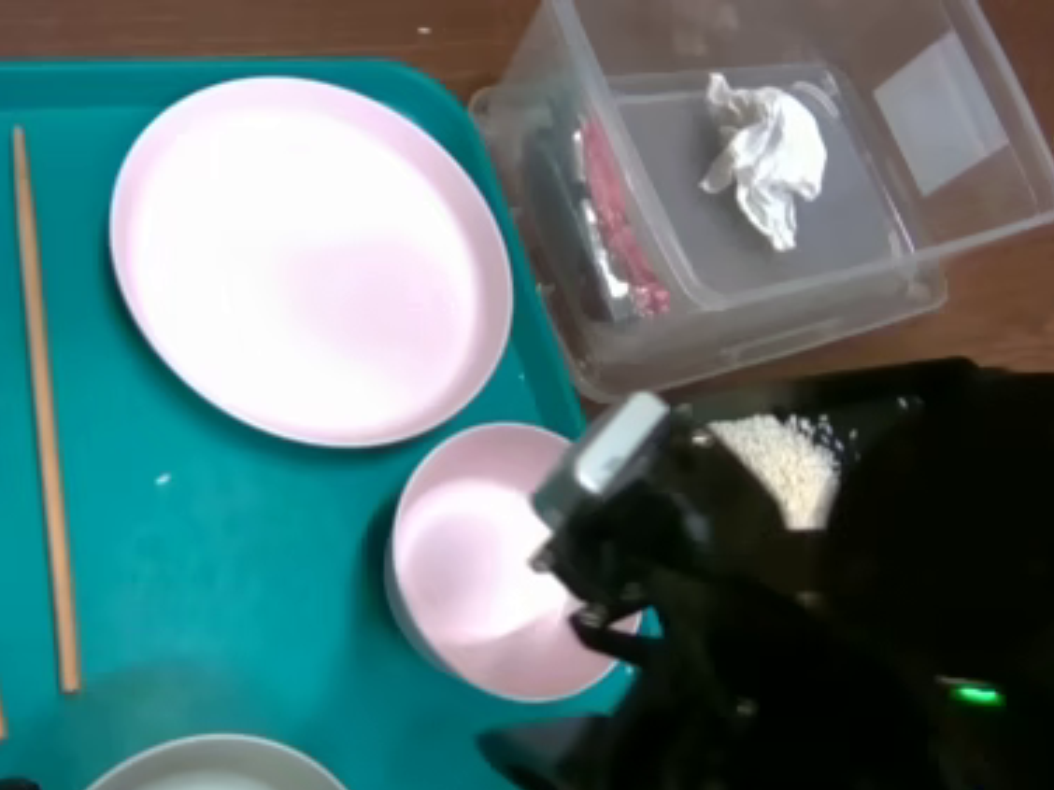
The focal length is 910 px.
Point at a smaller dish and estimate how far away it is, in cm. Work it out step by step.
Position in the image: (480, 612)
Edges: (460, 433), (514, 699)
Apparent span = √((514 − 460)² + (699 − 433)²) = 271 px
True span ≈ 11.5 cm
Depth = focal length × true span ÷ apparent span = 910 × 11.5 ÷ 271 = 38.6 cm
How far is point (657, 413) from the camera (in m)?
0.234
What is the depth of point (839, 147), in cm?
61.9
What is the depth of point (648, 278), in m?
0.431
